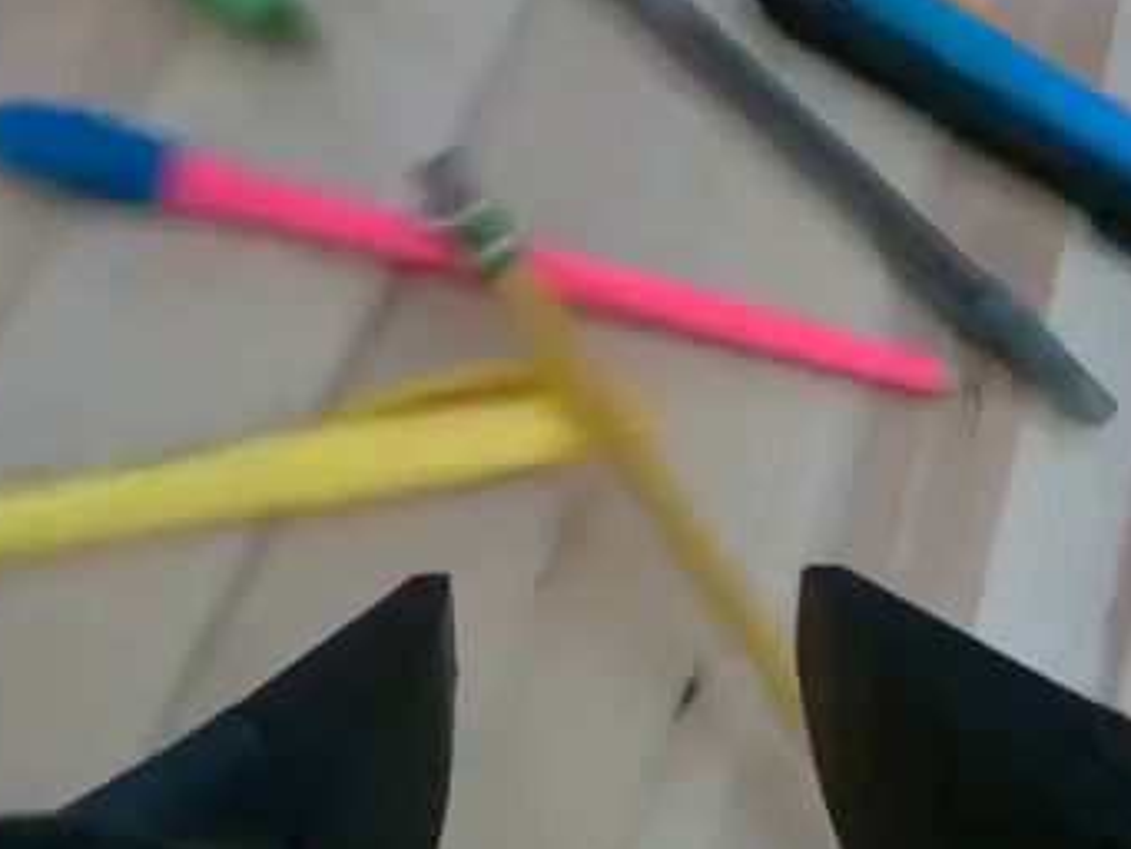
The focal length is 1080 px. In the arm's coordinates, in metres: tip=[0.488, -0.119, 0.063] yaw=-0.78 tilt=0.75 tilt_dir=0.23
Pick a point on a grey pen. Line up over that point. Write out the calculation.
Grey pen: pixel (980, 306)
Spot straight below the gripper: (427, 657)
Error right in the picture ≈ 0.117 m
Error up in the picture ≈ 0.075 m
Picture right, in the arm's axes = (cos(yaw), sin(yaw)) = (cos(-0.78), sin(-0.78)) = (0.711, -0.703)
Picture up, in the arm's axes = (-sin(yaw), cos(yaw)) = (0.703, 0.711)
Move = error right × picture right + error up × picture up = 0.117 × (0.711, -0.703) + 0.075 × (0.703, 0.711) = (0.136, -0.029) m
Target = tip + move = (0.488, -0.119) + (0.136, -0.029) = (0.624, -0.148) m
Distance to move = √(0.136² + (-0.029)²) = 0.139 m
Lined up before moving (within 0.02 m)? 0.139 ≥ 0.02, so no
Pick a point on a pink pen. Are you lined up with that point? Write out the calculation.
Pink pen: pixel (74, 147)
Spot straight below the gripper: (427, 657)
Error right in the picture ≈ -0.058 m
Error up in the picture ≈ 0.067 m
Picture right, in the arm's axes = (cos(yaw), sin(yaw)) = (cos(-0.78), sin(-0.78)) = (0.711, -0.703)
Picture up, in the arm's axes = (-sin(yaw), cos(yaw)) = (0.703, 0.711)
Move = error right × picture right + error up × picture up = -0.058 × (0.711, -0.703) + 0.067 × (0.703, 0.711) = (0.006, 0.088) m
Target = tip + move = (0.488, -0.119) + (0.006, 0.088) = (0.494, -0.031) m
Distance to move = √(0.006² + 0.088²) = 0.088 m
Lined up (within 0.02 m)? 0.088 ≥ 0.02, so no
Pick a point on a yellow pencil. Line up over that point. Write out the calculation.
Yellow pencil: pixel (479, 223)
Spot straight below the gripper: (427, 657)
Error right in the picture ≈ 0.005 m
Error up in the picture ≈ 0.071 m
Picture right, in the arm's axes = (cos(yaw), sin(yaw)) = (cos(-0.78), sin(-0.78)) = (0.711, -0.703)
Picture up, in the arm's axes = (-sin(yaw), cos(yaw)) = (0.703, 0.711)
Move = error right × picture right + error up × picture up = 0.005 × (0.711, -0.703) + 0.071 × (0.703, 0.711) = (0.053, 0.047) m
Target = tip + move = (0.488, -0.119) + (0.053, 0.047) = (0.541, -0.072) m
Distance to move = √(0.053² + 0.047²) = 0.071 m
Lined up before moving (within 0.02 m)? 0.071 ≥ 0.02, so no
